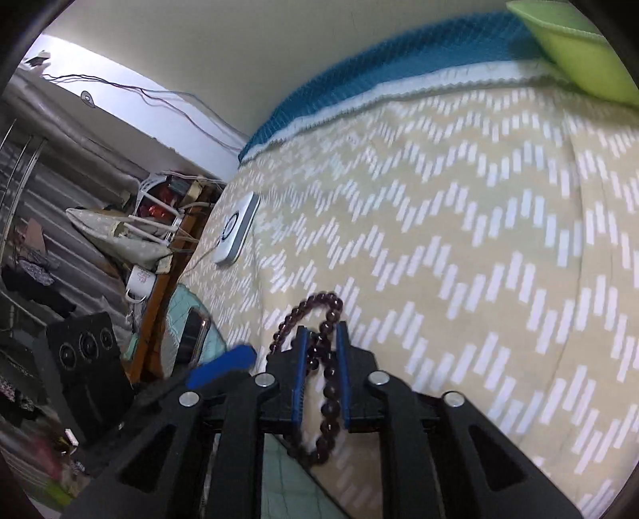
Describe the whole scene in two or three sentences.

A black gripper with blue pads on its jaws reaches over a surface covered by a beige cloth with rows of white dashes, where a string of dark brown beads lies at the jaws. A white and grey handheld device rests near the edge of the cloth, and a light green basin sits at the upper right beside a blue textured fabric. To the left are a black speaker-like box, a wooden piece of furniture, a white rack and a grey curtain.

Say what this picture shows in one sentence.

A tilted view of a cluttered room shows a black gripper with blue pads at a string of dark beads on a beige and white patterned cloth.

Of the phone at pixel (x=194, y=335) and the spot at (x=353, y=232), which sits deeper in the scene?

The phone at pixel (x=194, y=335).

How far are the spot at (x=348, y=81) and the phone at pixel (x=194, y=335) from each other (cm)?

40.8 cm.

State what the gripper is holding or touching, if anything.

A string of dark brown beads

